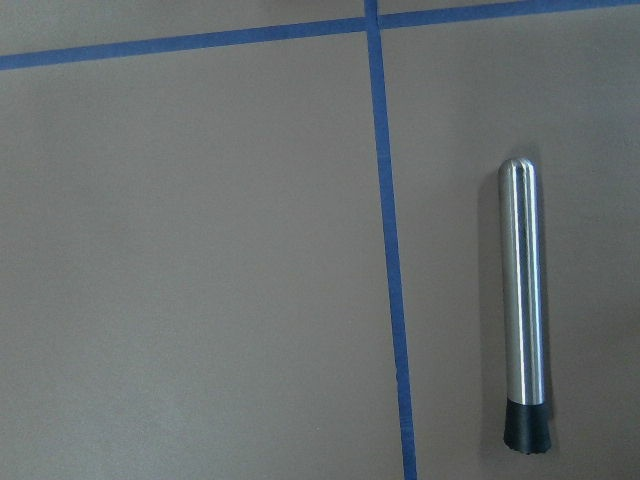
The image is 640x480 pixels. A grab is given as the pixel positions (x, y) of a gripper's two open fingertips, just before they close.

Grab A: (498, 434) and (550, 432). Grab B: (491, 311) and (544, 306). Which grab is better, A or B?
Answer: B

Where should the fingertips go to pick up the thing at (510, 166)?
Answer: [[486, 305], [550, 301]]

